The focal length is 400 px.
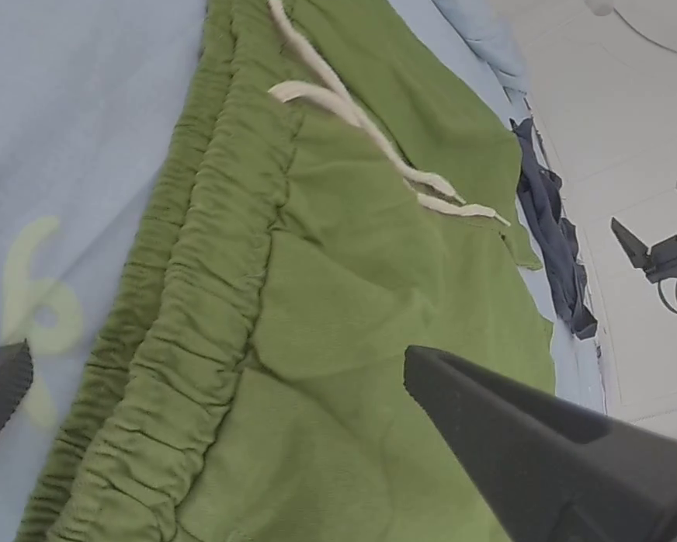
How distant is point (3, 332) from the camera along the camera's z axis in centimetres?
7.3

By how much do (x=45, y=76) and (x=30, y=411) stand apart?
0.092 metres

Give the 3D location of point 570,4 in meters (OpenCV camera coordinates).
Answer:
(0.912, -0.868, 1.220)

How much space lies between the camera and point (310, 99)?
152 mm

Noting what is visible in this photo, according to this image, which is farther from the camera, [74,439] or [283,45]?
[283,45]

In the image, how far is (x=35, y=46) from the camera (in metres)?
0.083

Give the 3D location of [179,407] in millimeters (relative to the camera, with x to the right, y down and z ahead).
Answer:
(-35, 34, 92)

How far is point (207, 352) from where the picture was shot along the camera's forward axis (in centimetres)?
10.0

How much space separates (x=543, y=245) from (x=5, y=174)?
68.0cm

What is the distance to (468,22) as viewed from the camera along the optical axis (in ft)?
2.482

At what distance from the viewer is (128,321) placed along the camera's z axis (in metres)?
0.097

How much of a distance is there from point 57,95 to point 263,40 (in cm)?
9.2

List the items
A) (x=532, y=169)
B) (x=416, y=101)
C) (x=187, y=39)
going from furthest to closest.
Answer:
(x=532, y=169) → (x=416, y=101) → (x=187, y=39)

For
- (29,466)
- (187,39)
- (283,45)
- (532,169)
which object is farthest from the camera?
(532,169)

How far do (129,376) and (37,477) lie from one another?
0.033 metres

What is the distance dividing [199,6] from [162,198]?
0.332ft

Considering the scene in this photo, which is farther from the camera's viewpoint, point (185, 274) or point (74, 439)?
point (185, 274)

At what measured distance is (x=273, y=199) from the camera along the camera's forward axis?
5.12 inches

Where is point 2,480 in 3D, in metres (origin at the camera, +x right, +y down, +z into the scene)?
(-0.067, 0.052, 0.067)

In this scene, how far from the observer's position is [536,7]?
4.294 ft

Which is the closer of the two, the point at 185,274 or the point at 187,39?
the point at 185,274

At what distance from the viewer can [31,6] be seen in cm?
8.1

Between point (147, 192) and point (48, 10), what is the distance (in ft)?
0.231
